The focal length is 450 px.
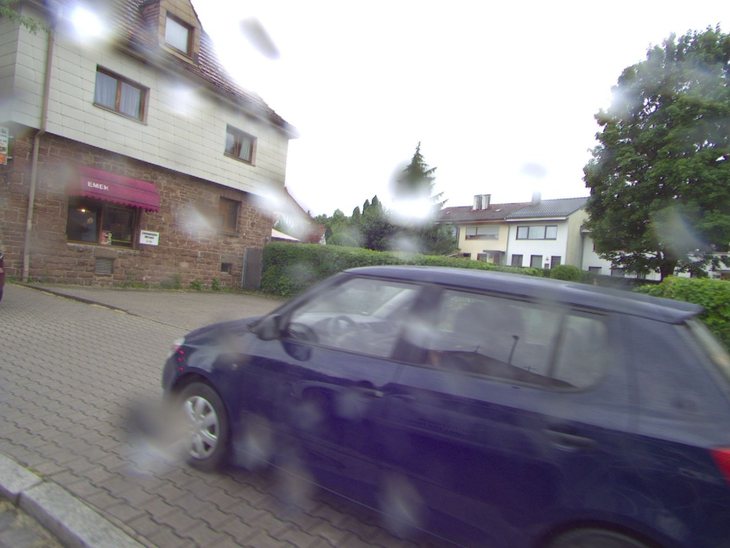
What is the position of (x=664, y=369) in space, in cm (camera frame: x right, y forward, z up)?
(116, 170, -36)

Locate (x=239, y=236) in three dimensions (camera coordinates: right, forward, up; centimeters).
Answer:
(-494, 1798, 140)

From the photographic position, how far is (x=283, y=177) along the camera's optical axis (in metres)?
19.5

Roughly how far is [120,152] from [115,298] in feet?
16.0

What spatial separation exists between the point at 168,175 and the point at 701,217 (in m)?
27.0

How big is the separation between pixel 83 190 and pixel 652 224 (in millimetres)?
28468

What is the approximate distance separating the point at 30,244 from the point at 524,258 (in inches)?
1527

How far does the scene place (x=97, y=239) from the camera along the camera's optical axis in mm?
13620

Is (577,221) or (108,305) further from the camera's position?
(577,221)

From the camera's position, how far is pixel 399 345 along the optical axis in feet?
12.1

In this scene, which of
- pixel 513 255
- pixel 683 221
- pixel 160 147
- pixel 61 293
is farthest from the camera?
pixel 513 255

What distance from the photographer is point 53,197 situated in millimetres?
12315

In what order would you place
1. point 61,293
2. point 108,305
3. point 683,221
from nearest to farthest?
point 108,305
point 61,293
point 683,221

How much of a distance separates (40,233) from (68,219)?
0.93 meters

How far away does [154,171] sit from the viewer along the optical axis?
14.8 metres

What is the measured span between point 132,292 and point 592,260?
39559mm

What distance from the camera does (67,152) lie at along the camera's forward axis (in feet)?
41.1

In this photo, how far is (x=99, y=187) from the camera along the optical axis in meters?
12.6

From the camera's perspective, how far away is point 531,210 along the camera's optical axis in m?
43.7

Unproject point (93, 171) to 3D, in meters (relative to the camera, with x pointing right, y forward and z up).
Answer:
(-7.44, 12.71, 2.70)

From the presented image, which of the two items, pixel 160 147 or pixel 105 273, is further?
pixel 160 147

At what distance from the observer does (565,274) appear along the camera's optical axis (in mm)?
21937

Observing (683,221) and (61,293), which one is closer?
(61,293)
